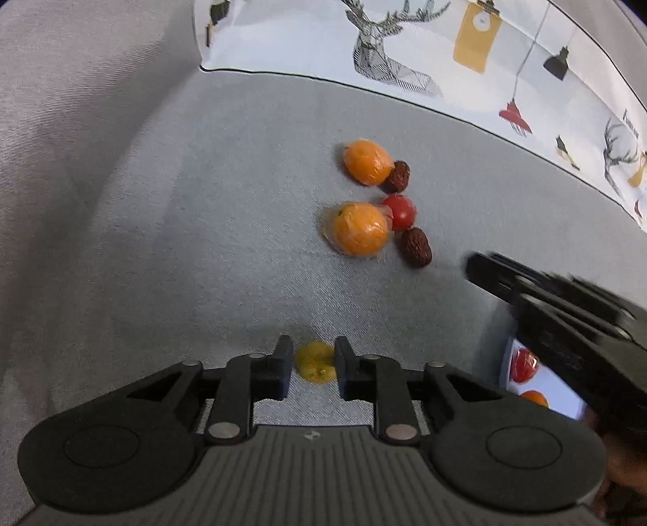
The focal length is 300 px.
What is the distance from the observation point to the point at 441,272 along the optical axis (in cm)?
23.8

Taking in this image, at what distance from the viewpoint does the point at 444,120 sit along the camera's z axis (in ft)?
1.01

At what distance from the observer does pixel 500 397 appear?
69mm

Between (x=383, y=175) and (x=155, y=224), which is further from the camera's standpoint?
(x=383, y=175)

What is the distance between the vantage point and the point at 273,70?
27.6 cm

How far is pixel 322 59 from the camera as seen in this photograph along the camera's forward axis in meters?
0.30

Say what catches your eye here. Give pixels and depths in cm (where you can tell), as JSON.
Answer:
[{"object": "gray cloth", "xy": [182, 242], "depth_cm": 19.9}, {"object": "red tomato", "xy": [523, 364], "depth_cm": 20.2}, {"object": "light blue plate", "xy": [566, 400]}, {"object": "wrapped orange", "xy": [358, 228], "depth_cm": 19.7}, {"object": "orange fruit", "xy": [535, 398]}, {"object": "small yellow fruit", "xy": [318, 370], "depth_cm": 14.1}]

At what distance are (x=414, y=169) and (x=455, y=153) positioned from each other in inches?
2.90

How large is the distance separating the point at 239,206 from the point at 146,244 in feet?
0.25

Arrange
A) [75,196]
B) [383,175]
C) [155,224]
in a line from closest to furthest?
[75,196], [155,224], [383,175]

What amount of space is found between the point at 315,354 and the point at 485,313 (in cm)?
17.6

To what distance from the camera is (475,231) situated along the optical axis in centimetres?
26.2

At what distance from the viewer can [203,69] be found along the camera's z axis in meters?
0.25

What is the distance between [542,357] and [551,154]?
46.3 cm

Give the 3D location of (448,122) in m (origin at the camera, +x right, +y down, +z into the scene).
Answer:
(0.162, -0.180, 0.310)

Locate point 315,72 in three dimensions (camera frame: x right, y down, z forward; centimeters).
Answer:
(0.0, -22.2, 28.6)

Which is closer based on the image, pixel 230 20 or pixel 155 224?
pixel 155 224

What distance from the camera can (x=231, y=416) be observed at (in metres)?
0.07
